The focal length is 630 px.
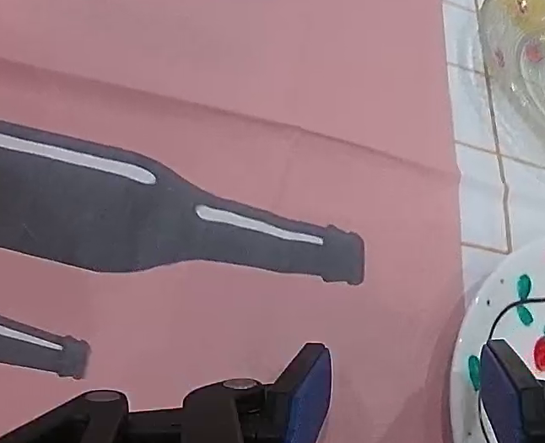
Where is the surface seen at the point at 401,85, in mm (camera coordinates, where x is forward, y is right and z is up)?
(241, 50, 54)

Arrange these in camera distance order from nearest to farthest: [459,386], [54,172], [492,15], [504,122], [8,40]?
[459,386], [54,172], [8,40], [504,122], [492,15]

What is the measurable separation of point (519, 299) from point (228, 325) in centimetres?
9.1

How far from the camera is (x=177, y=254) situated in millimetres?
180

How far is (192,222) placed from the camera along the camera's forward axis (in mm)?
187

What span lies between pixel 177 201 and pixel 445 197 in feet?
0.303

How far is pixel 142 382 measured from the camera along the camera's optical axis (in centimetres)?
15.8

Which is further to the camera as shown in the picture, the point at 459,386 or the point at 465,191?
the point at 465,191

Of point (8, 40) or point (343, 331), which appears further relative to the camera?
point (8, 40)

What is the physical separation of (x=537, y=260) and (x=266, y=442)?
0.436ft

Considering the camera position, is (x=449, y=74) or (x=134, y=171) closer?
(x=134, y=171)

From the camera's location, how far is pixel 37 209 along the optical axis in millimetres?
177

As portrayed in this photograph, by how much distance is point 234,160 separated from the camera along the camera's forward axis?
0.203m

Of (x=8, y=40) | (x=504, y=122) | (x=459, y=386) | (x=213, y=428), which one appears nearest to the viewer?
(x=213, y=428)

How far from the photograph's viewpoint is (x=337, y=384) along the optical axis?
0.169 metres

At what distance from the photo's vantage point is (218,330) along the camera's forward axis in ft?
0.560

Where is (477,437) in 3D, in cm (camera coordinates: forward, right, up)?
(15.8, 5.4, -6.0)

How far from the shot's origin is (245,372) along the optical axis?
166mm

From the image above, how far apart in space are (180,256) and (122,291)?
0.067ft

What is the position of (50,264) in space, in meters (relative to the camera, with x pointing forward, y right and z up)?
(0.169, -0.063, -0.012)

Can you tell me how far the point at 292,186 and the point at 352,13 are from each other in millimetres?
100

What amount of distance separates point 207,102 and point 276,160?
0.032 m

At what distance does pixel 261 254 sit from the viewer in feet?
0.611
